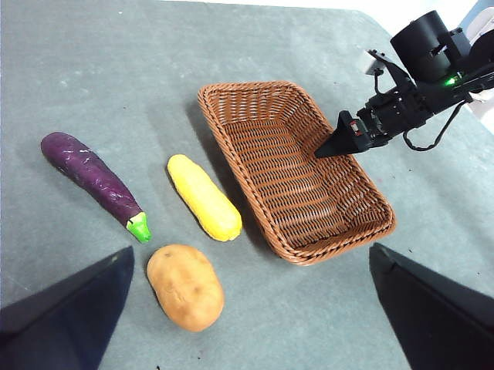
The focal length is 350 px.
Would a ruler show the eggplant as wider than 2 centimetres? Yes.
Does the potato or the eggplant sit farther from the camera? The eggplant.
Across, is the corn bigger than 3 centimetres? Yes.
